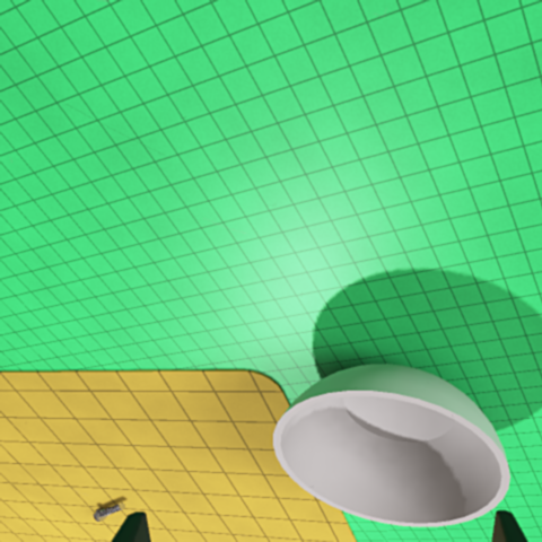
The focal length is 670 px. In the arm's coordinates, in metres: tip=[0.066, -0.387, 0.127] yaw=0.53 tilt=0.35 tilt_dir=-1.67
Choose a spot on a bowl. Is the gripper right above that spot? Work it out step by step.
Bowl: pixel (393, 447)
Going straight down, the gripper lands at: (409, 180)
Error right in the image ≈ 0.003 m
Error up in the image ≈ -0.135 m
Image right, in the arm's axes = (cos(yaw), sin(yaw)) = (cos(0.53), sin(0.53)) = (0.863, 0.506)
Image up, in the arm's axes = (-sin(yaw), cos(yaw)) = (-0.506, 0.863)
Move = error right · image right + error up · image up = 0.003 · (0.863, 0.506) + (-0.135) · (-0.506, 0.863) = (0.071, -0.115) m
New position = tip + move = (0.066, -0.387) + (0.071, -0.115) = (0.137, -0.502) m
Length of the move = √(0.071² + (-0.115)²) = 0.135 m
Lined up (within 0.02 m)? 0.135 ≥ 0.02, so no
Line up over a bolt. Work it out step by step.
Bolt: pixel (104, 513)
Going straight down, the gripper lands at: (409, 180)
Error right in the image ≈ -0.162 m
Error up in the image ≈ -0.257 m
Image right, in the arm's axes = (cos(yaw), sin(yaw)) = (cos(0.53), sin(0.53)) = (0.863, 0.506)
Image up, in the arm's axes = (-sin(yaw), cos(yaw)) = (-0.506, 0.863)
Move = error right · image right + error up · image up = -0.162 · (0.863, 0.506) + (-0.257) · (-0.506, 0.863) = (-0.010, -0.304) m
New position = tip + move = (0.066, -0.387) + (-0.010, -0.304) = (0.056, -0.691) m
Length of the move = √((-0.010)² + (-0.304)²) = 0.304 m
Lined up before moving (within 0.02 m)? 0.304 ≥ 0.02, so no
